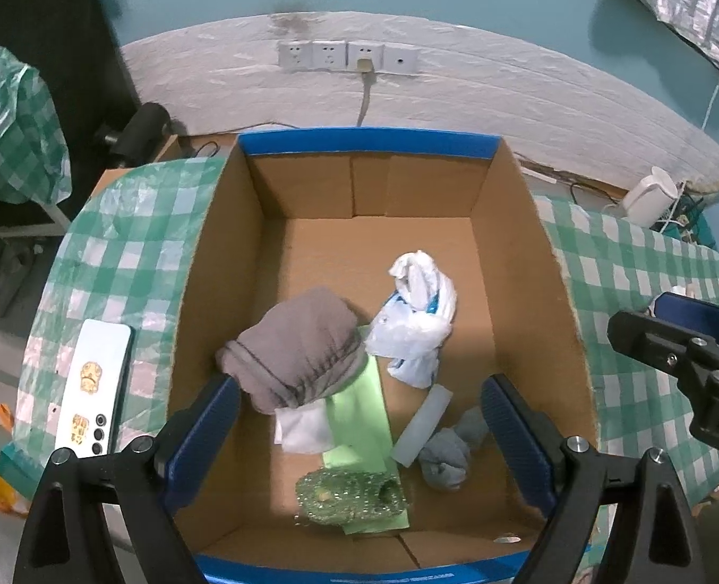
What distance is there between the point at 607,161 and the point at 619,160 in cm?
4.9

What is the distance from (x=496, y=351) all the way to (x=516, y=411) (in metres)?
0.195

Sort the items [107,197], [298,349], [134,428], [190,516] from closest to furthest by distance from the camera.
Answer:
1. [190,516]
2. [298,349]
3. [134,428]
4. [107,197]

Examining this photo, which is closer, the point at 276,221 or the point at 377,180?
the point at 377,180

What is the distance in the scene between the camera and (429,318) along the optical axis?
0.798 ft

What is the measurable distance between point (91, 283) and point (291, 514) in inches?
12.82

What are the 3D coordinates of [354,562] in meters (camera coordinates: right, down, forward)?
(-0.002, 0.159, 0.142)

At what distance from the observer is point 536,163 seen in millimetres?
847

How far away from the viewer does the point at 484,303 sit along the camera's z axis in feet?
0.941

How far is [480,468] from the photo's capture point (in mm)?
222

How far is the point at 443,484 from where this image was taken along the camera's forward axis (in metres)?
0.189

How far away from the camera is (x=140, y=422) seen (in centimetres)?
23.6

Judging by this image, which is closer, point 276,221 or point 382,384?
point 382,384

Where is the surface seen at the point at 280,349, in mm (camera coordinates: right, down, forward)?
(-49, 36, 197)

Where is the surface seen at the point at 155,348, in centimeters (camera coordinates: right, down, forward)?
(-19.9, 5.6, 27.1)

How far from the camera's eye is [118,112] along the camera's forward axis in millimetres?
649

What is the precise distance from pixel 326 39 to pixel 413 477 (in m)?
0.833

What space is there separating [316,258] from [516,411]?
0.249 meters

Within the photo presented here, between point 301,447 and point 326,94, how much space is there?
2.720ft

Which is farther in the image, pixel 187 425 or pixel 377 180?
pixel 377 180

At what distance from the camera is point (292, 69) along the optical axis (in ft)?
2.215

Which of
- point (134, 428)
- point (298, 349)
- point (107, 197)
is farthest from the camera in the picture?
point (107, 197)

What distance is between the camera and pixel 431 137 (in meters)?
0.236
